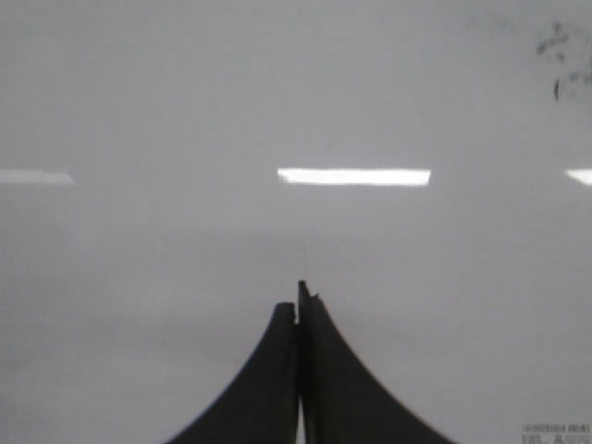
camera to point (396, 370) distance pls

around 13.0 in

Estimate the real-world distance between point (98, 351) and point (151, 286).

around 2.5 in

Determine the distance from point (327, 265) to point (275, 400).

around 10.4 in

